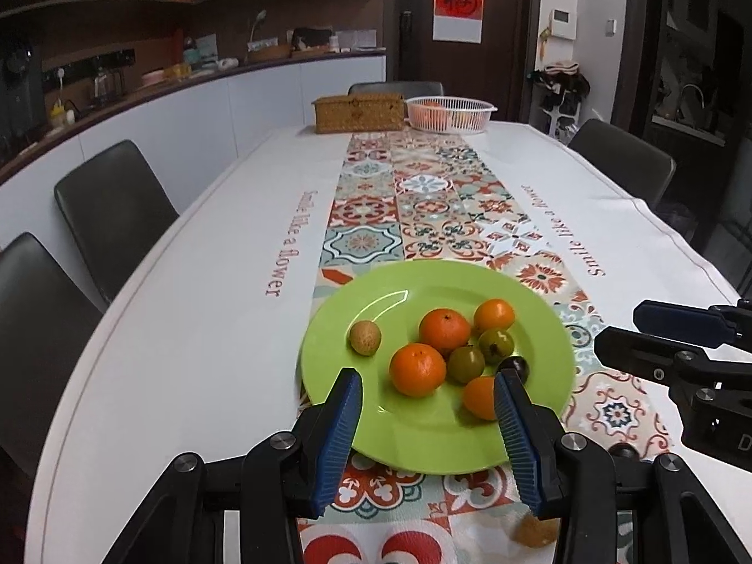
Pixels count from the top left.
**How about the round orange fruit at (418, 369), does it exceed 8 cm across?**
Nope

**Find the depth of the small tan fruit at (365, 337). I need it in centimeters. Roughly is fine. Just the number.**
26

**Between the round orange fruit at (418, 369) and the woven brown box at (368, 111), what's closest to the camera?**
round orange fruit

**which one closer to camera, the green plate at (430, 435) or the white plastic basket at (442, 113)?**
green plate

